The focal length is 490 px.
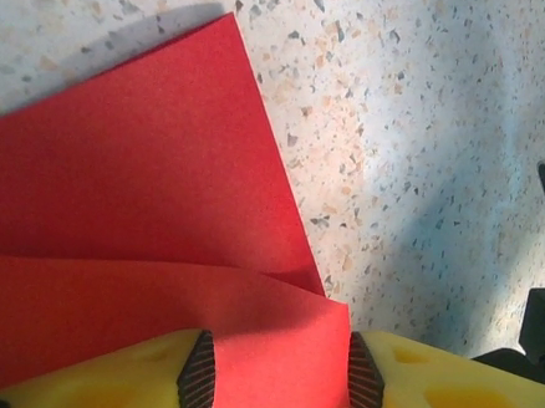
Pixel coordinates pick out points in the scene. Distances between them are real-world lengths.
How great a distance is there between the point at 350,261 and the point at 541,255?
157mm

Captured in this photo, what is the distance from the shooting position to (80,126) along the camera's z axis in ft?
0.234

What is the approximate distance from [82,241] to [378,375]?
1.94 inches

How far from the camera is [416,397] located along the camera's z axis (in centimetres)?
6.6

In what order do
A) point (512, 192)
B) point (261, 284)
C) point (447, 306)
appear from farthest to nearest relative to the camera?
point (512, 192)
point (447, 306)
point (261, 284)

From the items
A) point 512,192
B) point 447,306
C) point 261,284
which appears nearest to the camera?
point 261,284

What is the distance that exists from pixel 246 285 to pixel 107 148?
4.0 centimetres

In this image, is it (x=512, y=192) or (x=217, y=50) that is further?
(x=512, y=192)

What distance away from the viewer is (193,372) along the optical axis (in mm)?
78

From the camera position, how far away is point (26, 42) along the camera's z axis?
65 mm

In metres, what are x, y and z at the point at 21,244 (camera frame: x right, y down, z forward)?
(-0.036, 0.006, 0.069)

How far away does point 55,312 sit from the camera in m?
0.072

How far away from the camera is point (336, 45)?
0.352 feet

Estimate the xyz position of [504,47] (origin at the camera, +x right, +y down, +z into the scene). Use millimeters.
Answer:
(81, -55, 166)

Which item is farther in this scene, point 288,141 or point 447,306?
point 447,306

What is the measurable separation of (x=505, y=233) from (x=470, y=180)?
0.046 metres

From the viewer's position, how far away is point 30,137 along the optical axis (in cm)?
6.7

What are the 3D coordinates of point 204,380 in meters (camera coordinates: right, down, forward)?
(-0.012, 0.032, 0.090)

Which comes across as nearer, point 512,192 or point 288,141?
point 288,141

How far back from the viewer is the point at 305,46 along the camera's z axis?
0.332ft

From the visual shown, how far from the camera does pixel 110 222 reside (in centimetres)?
7.8

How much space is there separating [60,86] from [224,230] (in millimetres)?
40

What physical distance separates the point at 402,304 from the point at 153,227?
0.094 m
